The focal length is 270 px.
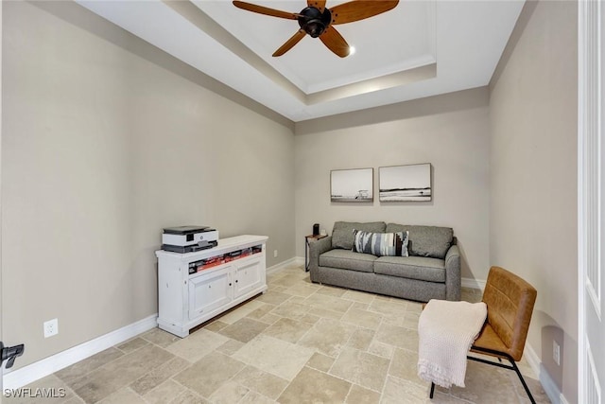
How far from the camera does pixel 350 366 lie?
6.81ft

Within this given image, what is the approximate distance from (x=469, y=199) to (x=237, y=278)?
3.23m

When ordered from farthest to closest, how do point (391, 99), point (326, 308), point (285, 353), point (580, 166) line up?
point (391, 99), point (326, 308), point (285, 353), point (580, 166)

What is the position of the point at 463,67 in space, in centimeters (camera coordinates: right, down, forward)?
(189, -157, 312)

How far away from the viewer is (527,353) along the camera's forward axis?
213 cm

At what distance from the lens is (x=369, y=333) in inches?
100

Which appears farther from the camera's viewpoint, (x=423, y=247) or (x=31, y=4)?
(x=423, y=247)

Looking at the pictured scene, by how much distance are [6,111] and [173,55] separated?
1.55 meters

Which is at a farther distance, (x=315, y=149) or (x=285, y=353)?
(x=315, y=149)

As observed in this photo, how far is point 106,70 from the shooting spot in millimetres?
2346

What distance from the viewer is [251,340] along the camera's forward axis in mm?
2438

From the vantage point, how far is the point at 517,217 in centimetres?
237

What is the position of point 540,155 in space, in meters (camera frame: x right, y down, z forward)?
(1.70, -0.33, 1.91)

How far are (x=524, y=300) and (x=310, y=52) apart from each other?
3181 millimetres

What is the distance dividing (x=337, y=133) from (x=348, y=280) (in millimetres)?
2489

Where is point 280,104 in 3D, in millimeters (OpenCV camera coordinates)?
(-351, -1540, 4219)

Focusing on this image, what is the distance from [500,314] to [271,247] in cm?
316

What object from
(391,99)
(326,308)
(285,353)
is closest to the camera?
(285,353)

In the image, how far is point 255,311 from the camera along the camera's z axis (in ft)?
9.84

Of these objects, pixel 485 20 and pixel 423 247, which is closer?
pixel 485 20

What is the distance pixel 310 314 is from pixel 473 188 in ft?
9.02

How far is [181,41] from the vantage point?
262 cm

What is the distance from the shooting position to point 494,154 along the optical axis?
3.20 meters
